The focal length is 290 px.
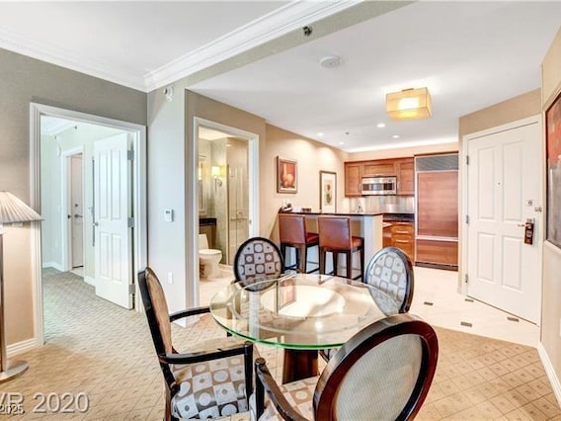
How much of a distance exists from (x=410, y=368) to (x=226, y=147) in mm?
5066

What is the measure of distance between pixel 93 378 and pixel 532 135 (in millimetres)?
4534

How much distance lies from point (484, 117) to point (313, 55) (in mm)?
2574

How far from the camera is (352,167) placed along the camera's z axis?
6.58 m

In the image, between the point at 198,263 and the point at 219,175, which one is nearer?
the point at 198,263

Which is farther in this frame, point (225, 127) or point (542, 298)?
point (225, 127)

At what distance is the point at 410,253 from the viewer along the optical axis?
5.57 meters

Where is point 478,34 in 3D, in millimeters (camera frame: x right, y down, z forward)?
(1343, -1195, 1952)

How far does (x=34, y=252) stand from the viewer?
2556mm

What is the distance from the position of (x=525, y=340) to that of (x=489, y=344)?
389mm

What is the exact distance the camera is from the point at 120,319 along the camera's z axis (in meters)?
3.17

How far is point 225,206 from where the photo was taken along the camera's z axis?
5484mm

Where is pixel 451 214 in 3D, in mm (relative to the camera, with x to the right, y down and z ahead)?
(2981, 76, 5014)

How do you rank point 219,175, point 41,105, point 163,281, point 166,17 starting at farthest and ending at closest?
1. point 219,175
2. point 163,281
3. point 41,105
4. point 166,17

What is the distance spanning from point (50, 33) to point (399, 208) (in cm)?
607

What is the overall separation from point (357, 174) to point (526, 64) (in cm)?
416

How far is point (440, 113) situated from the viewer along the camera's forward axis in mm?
3789

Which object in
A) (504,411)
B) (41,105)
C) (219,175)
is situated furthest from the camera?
(219,175)

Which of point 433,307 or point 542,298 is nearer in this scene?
point 542,298

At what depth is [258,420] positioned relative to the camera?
1.20 metres

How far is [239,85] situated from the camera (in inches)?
113

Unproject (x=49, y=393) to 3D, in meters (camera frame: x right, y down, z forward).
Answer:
(-1.53, 1.22, 1.97)

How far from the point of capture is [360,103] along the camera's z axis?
3.41 metres
